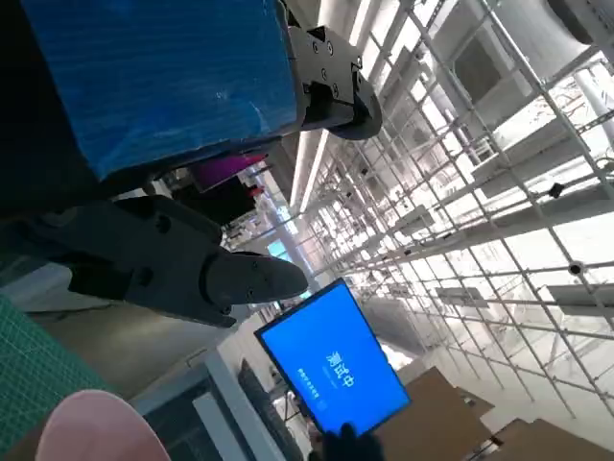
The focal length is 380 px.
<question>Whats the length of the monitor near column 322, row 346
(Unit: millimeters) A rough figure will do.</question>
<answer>449</answer>
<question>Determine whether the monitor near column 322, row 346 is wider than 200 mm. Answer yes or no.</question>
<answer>Yes</answer>
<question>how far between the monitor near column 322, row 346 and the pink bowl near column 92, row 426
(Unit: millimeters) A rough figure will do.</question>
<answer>864</answer>
